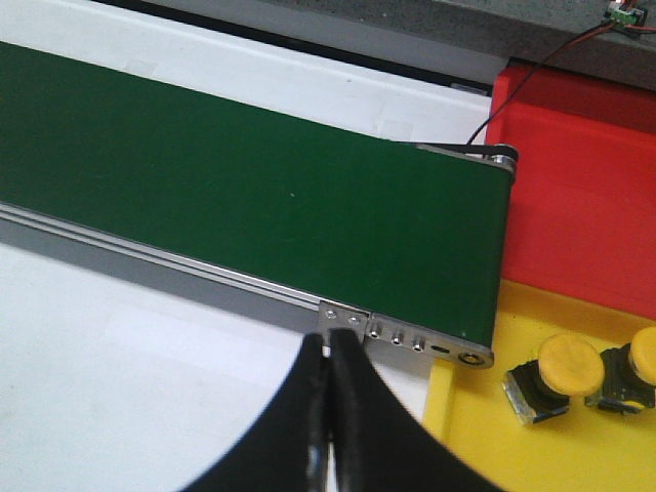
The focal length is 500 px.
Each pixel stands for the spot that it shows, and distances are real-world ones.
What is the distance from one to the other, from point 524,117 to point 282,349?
34.4 cm

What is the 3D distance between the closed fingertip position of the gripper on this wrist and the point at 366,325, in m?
0.213

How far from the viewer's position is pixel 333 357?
0.098 meters

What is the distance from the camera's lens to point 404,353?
0.381 metres

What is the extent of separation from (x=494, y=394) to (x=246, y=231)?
0.213 metres

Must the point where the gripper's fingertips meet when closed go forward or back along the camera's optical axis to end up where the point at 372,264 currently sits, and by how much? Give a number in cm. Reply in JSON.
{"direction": "forward", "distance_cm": 22.4}

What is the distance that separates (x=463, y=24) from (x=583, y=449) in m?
0.369

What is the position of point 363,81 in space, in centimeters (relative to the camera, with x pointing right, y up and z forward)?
(4.1, 16.3, 54.1)

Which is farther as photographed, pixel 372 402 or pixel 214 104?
pixel 214 104

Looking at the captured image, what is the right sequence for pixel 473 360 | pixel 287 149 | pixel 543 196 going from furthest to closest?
pixel 543 196 > pixel 287 149 > pixel 473 360

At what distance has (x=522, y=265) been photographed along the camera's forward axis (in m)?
0.423

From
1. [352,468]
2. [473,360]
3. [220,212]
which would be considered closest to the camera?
[352,468]

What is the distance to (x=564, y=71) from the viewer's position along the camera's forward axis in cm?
49.4

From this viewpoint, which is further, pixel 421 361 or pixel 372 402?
pixel 421 361

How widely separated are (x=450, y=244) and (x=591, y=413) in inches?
6.22

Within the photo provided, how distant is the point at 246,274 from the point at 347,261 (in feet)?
0.224

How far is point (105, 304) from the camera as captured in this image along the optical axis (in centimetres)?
39.0

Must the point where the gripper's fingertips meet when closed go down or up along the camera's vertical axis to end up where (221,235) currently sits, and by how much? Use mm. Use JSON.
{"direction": "up", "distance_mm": 31}

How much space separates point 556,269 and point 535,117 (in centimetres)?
18.0

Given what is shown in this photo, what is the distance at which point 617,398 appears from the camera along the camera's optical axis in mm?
337

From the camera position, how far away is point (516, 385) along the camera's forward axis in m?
0.345

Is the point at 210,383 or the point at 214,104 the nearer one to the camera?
the point at 210,383

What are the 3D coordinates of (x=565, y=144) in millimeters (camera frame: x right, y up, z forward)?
(238, 89, 503)

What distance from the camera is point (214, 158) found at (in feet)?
1.259

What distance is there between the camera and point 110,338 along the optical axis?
37.6 cm

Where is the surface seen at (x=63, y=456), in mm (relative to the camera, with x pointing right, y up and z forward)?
(-170, -145, 331)

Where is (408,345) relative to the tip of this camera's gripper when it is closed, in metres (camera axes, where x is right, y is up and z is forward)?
(0.051, -0.040, 0.207)
